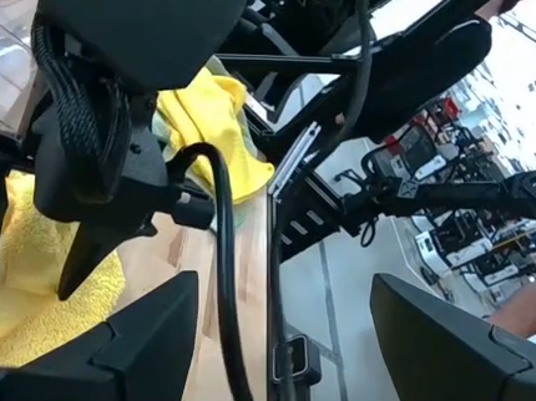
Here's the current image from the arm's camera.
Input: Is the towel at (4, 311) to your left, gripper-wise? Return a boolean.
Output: true
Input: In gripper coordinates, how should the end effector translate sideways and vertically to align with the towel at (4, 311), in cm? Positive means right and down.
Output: -17.6, 9.0
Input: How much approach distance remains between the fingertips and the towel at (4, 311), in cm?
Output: 13.1
